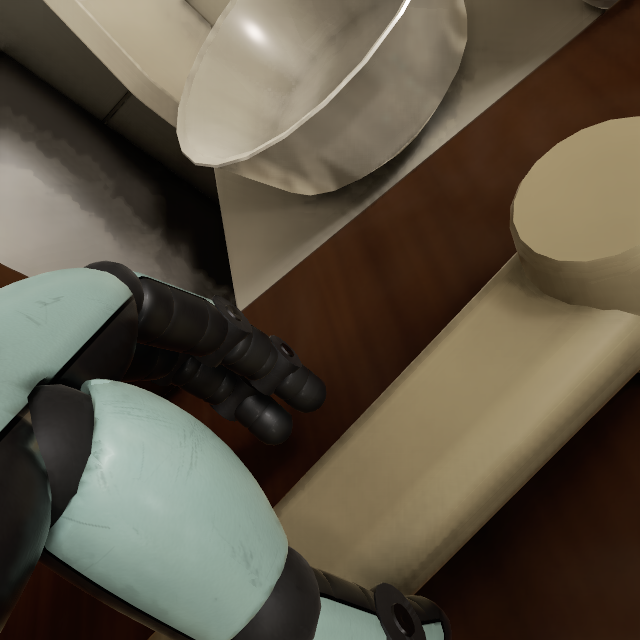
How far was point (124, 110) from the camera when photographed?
2.231ft

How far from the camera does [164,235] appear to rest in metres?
0.649

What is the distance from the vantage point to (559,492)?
0.476 ft

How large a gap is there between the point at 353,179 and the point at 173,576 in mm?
263

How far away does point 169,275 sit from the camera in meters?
0.610

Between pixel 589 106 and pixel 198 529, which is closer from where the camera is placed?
pixel 198 529

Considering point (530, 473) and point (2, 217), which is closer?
point (530, 473)

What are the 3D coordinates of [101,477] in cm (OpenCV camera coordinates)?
(-2.6, 1.8, 7.2)

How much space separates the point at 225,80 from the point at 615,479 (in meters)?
0.330

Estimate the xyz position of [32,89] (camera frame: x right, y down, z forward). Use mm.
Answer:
(-290, -232, 617)

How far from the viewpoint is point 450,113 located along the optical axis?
0.320 meters

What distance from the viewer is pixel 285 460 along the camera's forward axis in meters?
0.209

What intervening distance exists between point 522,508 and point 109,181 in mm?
578

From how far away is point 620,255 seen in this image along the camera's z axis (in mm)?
118

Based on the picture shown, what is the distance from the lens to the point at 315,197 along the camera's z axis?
0.370m

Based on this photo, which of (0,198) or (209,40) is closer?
(209,40)

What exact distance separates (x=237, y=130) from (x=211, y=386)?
0.249 m

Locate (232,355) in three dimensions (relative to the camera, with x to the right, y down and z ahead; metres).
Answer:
(-0.022, 0.009, 0.154)

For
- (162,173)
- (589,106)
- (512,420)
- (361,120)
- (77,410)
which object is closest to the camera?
(77,410)

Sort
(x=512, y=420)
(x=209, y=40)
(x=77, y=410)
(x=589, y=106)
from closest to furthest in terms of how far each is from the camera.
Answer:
(x=77, y=410) → (x=512, y=420) → (x=589, y=106) → (x=209, y=40)

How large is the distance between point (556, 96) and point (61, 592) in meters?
0.275

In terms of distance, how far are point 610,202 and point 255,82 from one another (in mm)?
312

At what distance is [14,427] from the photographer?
2.66 inches
